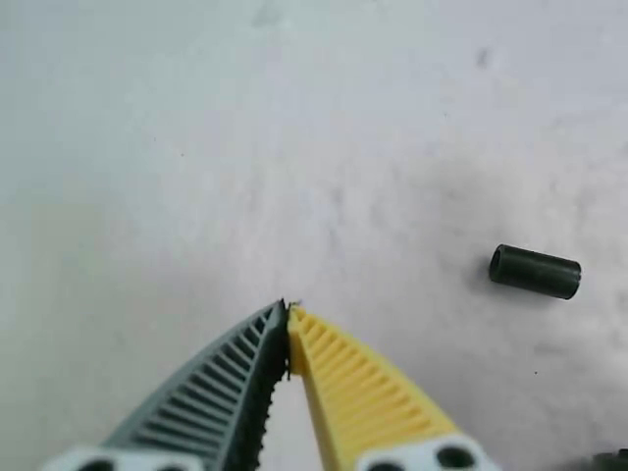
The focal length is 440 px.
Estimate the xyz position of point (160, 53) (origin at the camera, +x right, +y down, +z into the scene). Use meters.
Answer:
(-0.112, -0.133, 0.320)

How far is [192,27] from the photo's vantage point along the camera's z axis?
327 mm

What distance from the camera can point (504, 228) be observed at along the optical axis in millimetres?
239

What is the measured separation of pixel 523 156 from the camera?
25.5cm

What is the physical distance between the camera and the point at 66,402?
221mm

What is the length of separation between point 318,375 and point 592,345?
172mm

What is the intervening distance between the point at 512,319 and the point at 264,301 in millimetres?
126

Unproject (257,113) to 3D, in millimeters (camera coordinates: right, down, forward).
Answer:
(-37, -80, 286)

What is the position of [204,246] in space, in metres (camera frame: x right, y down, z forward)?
(-0.063, 0.005, 0.251)

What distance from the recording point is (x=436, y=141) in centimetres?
26.4

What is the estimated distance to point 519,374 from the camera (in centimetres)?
21.1

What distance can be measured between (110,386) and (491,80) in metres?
0.279

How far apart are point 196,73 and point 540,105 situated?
8.79 inches

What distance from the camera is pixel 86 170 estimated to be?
0.919 ft

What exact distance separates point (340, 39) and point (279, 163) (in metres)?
0.105

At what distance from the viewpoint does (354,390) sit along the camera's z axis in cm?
10.0

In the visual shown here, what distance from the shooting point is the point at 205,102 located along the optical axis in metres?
0.294

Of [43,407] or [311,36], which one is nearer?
[43,407]

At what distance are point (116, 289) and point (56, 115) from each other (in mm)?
144
